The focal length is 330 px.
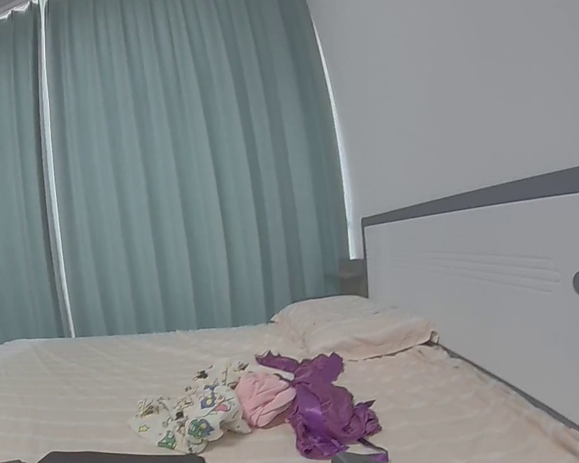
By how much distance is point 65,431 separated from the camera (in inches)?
21.38

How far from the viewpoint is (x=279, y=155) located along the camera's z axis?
199.9 cm

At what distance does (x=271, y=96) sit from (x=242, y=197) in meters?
0.631

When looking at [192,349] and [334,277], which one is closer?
[192,349]

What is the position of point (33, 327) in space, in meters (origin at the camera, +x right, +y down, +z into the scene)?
(-1.678, 0.606, 1.711)

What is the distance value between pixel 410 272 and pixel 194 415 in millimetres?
935

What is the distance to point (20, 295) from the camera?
5.600ft

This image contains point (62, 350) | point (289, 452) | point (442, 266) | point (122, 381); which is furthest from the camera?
point (62, 350)

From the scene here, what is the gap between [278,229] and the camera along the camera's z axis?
6.518 ft

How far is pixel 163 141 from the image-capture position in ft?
6.258

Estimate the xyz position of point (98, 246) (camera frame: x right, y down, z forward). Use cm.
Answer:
(-114.8, 6.2, 181.6)

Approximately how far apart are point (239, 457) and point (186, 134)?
5.916 ft

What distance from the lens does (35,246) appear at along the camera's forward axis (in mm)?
1743

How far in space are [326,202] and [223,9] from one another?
1.392 meters

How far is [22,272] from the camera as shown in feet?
5.634

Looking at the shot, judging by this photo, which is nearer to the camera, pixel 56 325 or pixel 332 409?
pixel 332 409

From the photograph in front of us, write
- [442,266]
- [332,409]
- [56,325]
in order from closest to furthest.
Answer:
[332,409] → [442,266] → [56,325]

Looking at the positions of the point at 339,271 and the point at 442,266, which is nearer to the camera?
the point at 442,266

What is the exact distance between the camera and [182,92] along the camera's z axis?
1941 mm

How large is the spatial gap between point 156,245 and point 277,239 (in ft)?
2.349

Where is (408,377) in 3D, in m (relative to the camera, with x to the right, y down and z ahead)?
(0.335, 0.365, 0.856)

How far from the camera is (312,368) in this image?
881mm

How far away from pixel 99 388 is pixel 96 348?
51.8 cm
